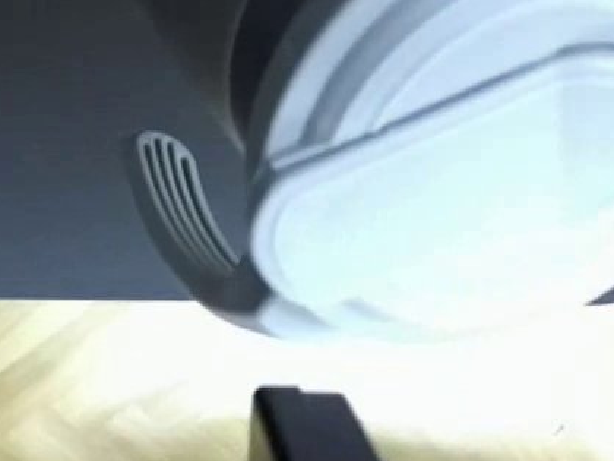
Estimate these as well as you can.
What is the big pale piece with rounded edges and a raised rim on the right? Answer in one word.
Lid
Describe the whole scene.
A large, pale, rounded object fills the right side in a blurry close-up, with a curved, ridged tab sticking out to its left. Behind it is a dark area, and below is a brightly lit, pale surface with a streaky, wood-like look. A dark gripper finger shows at the bottom edge.
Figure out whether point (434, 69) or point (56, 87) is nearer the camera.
Point (434, 69)
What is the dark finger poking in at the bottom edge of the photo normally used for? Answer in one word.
Gripping
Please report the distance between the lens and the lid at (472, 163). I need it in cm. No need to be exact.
17 centimeters
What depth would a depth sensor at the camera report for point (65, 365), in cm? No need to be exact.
145 centimeters
